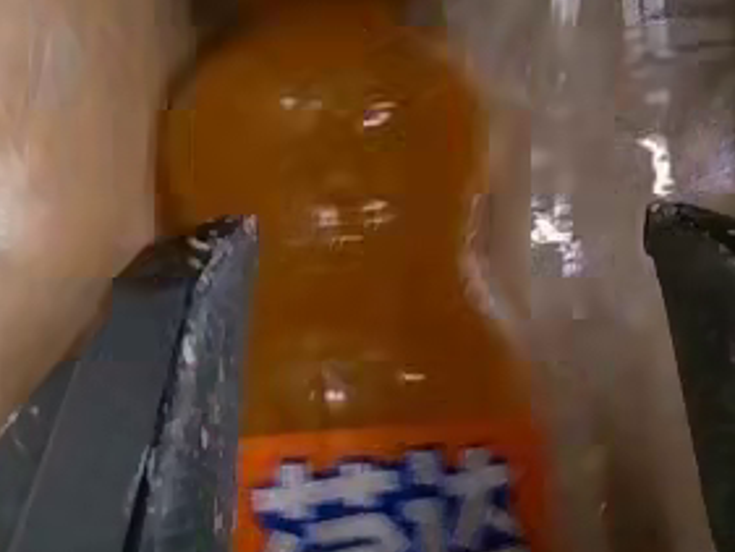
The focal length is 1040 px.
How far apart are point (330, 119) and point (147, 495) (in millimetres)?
66

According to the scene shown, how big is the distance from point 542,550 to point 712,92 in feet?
0.198

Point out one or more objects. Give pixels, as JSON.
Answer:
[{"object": "orange soda bottle", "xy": [357, 179]}]

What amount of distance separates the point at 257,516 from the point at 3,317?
0.037 m

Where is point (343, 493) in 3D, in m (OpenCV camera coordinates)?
(-0.002, 0.023, 0.113)

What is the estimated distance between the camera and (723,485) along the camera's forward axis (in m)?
0.087

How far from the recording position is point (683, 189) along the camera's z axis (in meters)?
0.133

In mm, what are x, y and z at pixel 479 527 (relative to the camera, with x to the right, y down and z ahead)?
(12, 27, 115)

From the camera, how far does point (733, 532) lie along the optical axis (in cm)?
8.5

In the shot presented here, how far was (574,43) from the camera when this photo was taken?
13.6cm

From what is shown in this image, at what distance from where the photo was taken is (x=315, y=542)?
0.369ft

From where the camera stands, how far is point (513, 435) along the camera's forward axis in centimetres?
11.9

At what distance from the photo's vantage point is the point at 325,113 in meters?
0.123

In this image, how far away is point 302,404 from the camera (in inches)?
4.64
